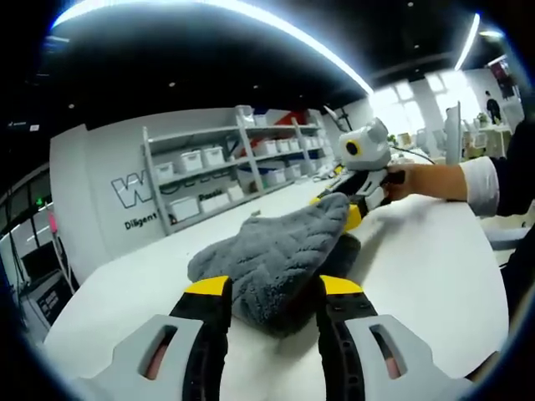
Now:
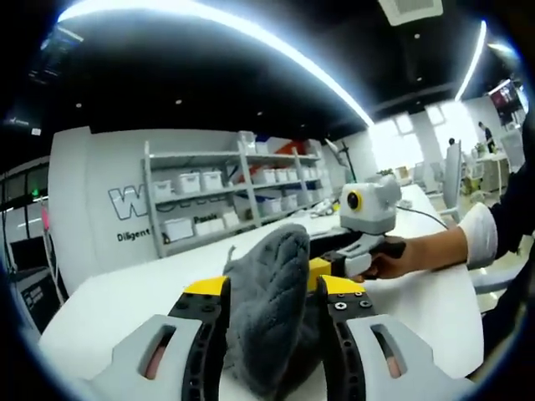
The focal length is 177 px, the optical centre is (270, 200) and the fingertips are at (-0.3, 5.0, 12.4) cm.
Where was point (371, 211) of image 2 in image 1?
[369, 153]
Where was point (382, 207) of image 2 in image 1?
[377, 146]
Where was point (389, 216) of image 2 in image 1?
[385, 152]
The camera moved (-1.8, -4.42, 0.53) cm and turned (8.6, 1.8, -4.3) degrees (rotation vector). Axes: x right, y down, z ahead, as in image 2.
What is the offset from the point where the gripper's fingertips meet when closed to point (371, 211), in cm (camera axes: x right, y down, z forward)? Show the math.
Same point in image 1: (369, 153)
Lens distortion: too large to triangulate
Estimated depth ≈ 20.9 cm
Right of the camera ≈ 13.4 cm
Down from the camera ≈ 1.6 cm
Offset = (right, down, depth) − fingertips = (13.4, 1.6, 20.9) − (-0.3, 5.0, 12.4) = (13.7, -3.4, 8.5) cm
Is that point where the fingertips would close? no
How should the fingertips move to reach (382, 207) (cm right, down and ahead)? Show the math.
Same point in image 1: (377, 146)
Lens distortion: too large to triangulate
Estimated depth ≈ 20.6 cm
Right of the camera ≈ 15.1 cm
Down from the camera ≈ 1.0 cm
Offset = (right, down, depth) − fingertips = (15.1, 1.0, 20.6) − (-0.3, 5.0, 12.4) = (15.4, -4.0, 8.2) cm
Is that point where the fingertips would close? no
